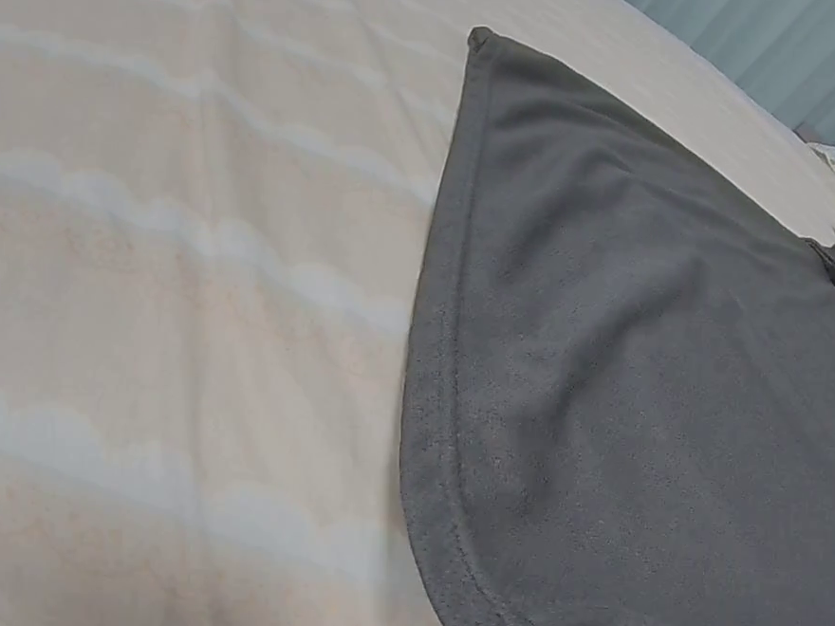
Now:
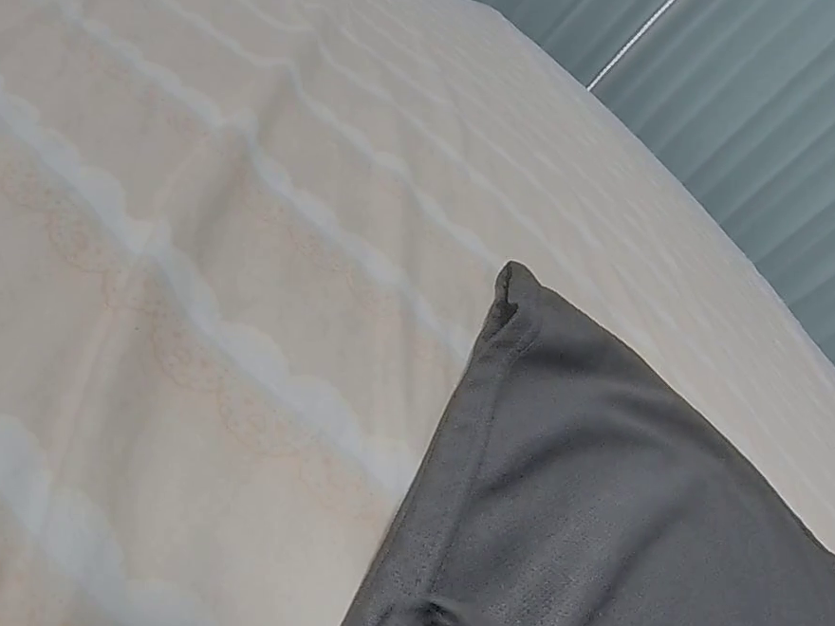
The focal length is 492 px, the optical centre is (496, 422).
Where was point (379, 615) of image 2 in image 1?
[456, 262]
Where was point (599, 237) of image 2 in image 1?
[527, 32]
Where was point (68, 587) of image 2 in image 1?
[248, 274]
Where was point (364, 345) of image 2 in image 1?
[379, 122]
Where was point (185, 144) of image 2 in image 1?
[184, 26]
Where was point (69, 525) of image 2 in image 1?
[234, 242]
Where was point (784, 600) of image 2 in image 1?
[763, 286]
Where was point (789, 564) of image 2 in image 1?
[763, 263]
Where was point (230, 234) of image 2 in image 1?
[252, 72]
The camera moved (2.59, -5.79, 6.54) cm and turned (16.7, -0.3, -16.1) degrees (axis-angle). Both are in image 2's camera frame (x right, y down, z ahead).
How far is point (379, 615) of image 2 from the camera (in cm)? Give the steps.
In image 1: (456, 262)
Lens distortion: too large to triangulate
Depth by eye ≈ 12.0 cm
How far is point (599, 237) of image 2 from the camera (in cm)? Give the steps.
In image 1: (527, 32)
Lens distortion: too large to triangulate
Depth by eye ≈ 40.4 cm
